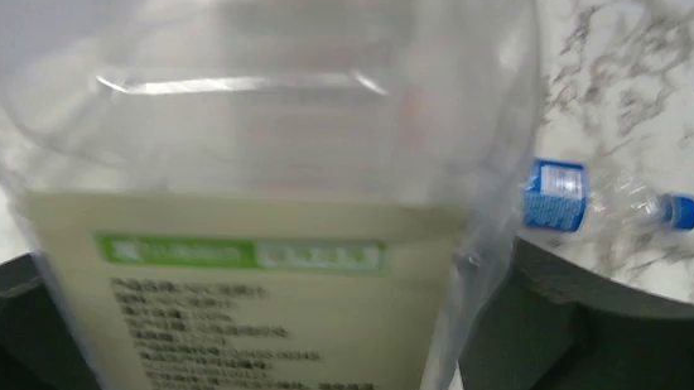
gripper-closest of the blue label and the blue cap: blue label
